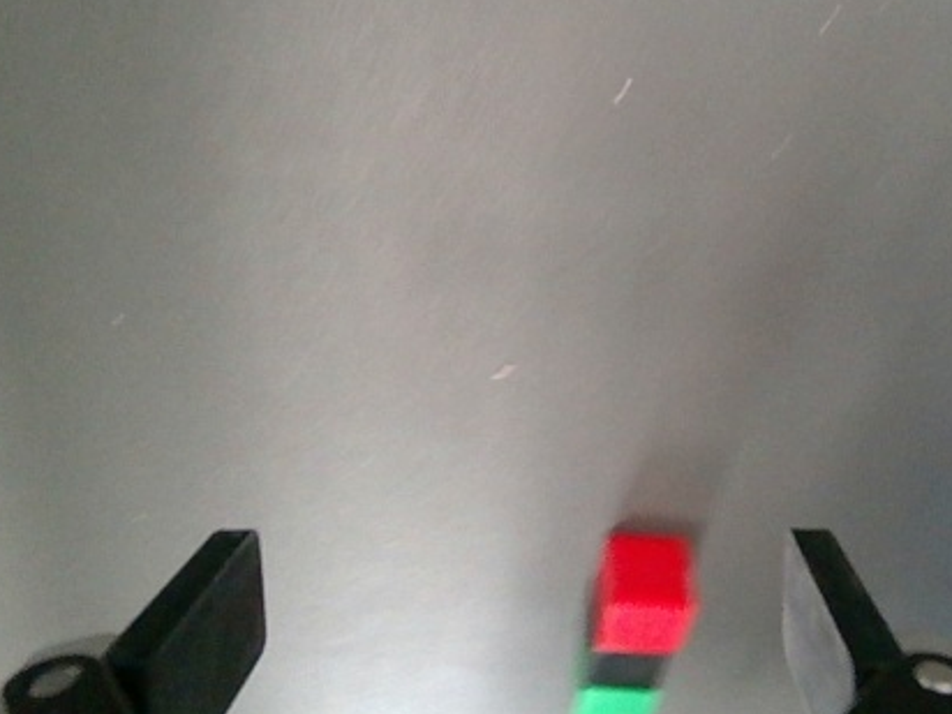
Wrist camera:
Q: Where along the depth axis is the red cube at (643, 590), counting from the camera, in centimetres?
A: Somewhere near 37.3 centimetres.
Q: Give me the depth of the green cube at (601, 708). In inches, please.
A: 17.0 inches.
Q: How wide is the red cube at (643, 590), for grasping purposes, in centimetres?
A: 4.2 centimetres
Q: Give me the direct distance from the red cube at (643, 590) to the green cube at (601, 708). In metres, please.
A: They're about 0.100 metres apart.
